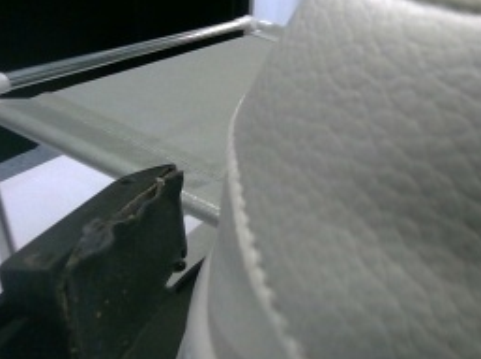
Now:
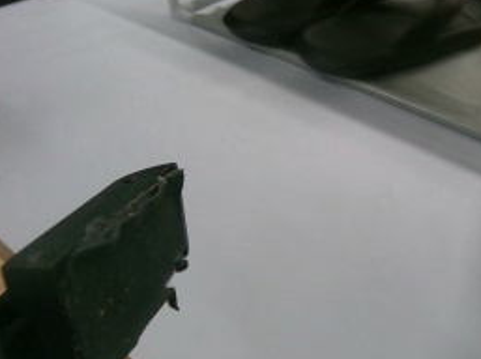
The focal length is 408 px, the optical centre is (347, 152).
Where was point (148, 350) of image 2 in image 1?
out of view
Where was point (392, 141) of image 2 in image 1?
out of view
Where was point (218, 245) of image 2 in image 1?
out of view
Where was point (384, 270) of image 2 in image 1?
out of view
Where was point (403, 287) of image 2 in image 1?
out of view
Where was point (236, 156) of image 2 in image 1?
out of view
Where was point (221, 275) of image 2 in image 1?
out of view
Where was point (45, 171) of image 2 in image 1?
out of view
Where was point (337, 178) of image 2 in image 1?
out of view
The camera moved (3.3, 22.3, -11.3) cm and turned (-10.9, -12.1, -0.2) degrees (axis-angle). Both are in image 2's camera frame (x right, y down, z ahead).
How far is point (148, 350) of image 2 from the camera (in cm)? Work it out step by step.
In image 1: out of view, so can't triangulate
Depth ≈ 20.3 cm
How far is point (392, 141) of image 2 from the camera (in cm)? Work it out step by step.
In image 1: out of view, so can't triangulate
Depth ≈ 32.8 cm
